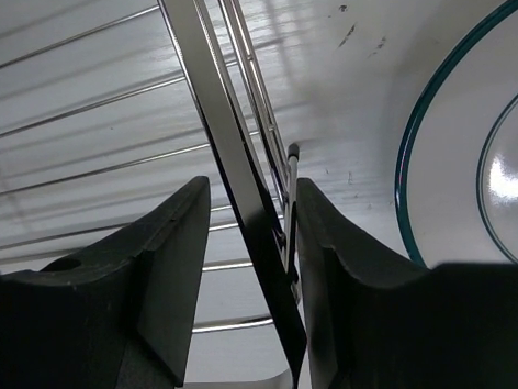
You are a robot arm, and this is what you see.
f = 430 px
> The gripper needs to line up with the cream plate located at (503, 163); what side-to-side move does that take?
Roughly 10 centimeters to the right.
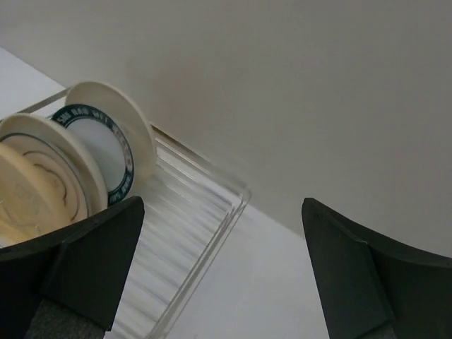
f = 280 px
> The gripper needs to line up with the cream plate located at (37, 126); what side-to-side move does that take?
Roughly 25 centimeters to the left.
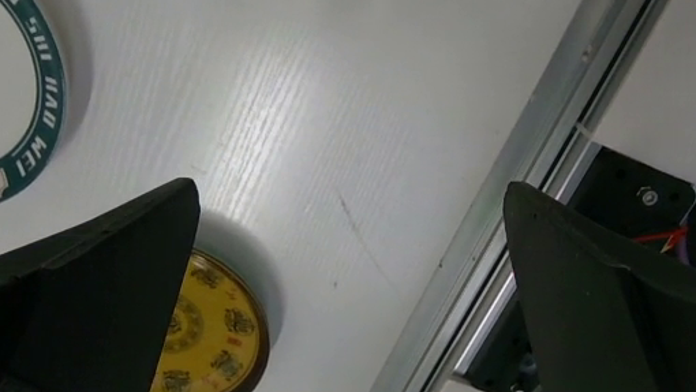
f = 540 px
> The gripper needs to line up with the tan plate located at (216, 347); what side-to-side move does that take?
Roughly 10 centimeters to the left.
